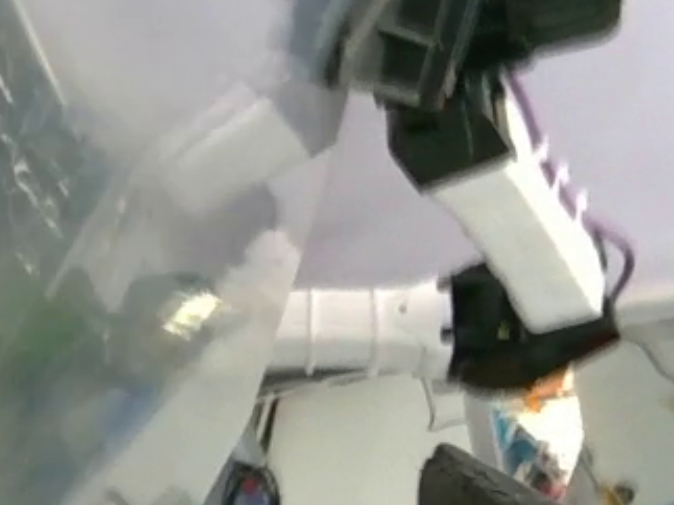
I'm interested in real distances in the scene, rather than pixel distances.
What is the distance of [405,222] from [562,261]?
1.308ft

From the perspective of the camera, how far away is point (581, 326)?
0.667 meters

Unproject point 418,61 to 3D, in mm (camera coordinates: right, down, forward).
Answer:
(30, -74, 373)

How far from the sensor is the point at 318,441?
10.315 ft

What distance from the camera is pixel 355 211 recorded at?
39.58 inches

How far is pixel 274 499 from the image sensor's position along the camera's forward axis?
117.2 centimetres

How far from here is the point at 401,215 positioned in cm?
100.3

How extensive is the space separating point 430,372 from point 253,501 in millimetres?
494

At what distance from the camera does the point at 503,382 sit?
70.2 centimetres

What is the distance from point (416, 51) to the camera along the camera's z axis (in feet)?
1.220

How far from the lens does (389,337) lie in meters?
0.692

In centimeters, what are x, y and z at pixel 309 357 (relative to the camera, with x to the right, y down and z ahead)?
(-2.3, 8.2, 70.4)

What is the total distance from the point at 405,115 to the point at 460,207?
9.1 centimetres

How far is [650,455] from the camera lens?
308.5cm

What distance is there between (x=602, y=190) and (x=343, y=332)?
1.207ft

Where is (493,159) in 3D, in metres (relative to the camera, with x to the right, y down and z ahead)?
(0.084, -0.050, 0.532)
